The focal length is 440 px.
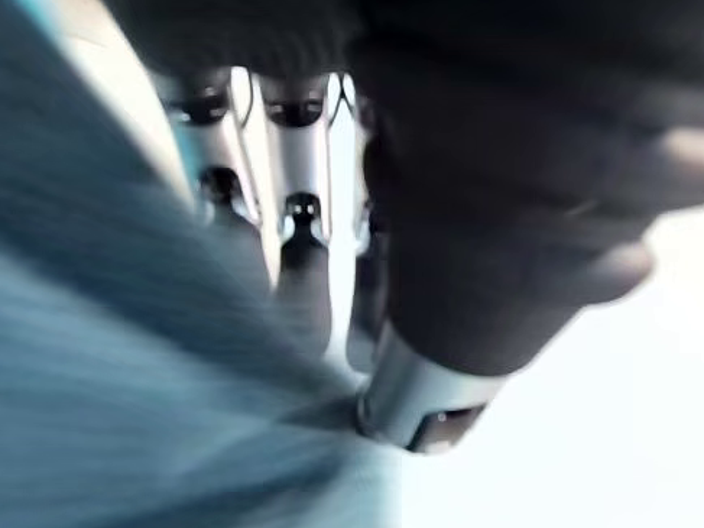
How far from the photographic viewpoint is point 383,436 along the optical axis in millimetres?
97

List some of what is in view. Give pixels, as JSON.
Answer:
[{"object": "cushion", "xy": [65, 412]}]

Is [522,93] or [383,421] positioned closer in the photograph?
[522,93]

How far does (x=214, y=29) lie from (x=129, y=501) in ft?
0.303

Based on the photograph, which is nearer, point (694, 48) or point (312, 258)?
point (694, 48)

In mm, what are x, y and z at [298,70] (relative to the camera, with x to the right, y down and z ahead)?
(-10, -36, 87)

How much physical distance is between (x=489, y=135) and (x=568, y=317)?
31mm

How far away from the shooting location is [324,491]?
9.0cm

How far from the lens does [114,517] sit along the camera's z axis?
0.082 meters

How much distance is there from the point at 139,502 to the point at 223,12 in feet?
0.304

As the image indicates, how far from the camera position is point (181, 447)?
0.084 metres

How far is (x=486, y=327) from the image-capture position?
6.4 cm

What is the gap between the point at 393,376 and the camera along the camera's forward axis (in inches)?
3.33

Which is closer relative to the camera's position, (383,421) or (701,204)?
(701,204)

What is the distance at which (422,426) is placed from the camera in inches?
3.88

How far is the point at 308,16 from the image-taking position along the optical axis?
0.073 metres

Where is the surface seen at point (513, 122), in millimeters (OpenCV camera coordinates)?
(17, -14, 46)

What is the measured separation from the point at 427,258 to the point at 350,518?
3.05 inches
